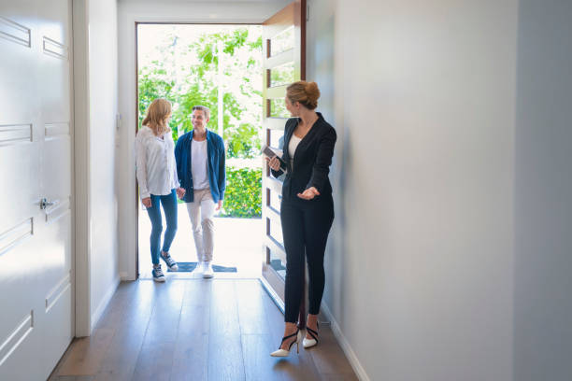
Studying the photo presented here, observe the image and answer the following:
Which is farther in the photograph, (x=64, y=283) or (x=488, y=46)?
(x=64, y=283)

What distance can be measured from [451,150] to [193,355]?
2138 millimetres

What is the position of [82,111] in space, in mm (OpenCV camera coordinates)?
(-1239, -481, 3504)

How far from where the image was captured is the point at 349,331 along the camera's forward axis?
3330 mm

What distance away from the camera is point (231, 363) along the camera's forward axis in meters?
3.19

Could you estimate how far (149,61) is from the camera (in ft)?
32.9

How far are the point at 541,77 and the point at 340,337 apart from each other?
8.38ft

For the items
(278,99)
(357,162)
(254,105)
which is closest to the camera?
(357,162)

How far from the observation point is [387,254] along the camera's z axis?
252 cm

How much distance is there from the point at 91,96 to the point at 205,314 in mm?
1673

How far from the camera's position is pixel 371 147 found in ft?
9.23

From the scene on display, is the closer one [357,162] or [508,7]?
[508,7]

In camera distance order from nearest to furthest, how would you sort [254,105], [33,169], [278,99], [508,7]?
[508,7]
[33,169]
[278,99]
[254,105]

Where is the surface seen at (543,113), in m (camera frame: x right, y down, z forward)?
(0.56, -0.17, 1.26)

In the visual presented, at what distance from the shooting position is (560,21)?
120cm

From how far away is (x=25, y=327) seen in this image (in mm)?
2566

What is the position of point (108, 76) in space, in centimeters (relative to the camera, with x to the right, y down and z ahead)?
(-136, -88, 442)

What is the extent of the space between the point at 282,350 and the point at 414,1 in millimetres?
2072

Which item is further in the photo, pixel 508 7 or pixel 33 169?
pixel 33 169

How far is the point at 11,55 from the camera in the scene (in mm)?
2340

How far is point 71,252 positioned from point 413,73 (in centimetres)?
232

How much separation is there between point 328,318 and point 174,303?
1.19 m

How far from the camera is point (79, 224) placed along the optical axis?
3.51 metres
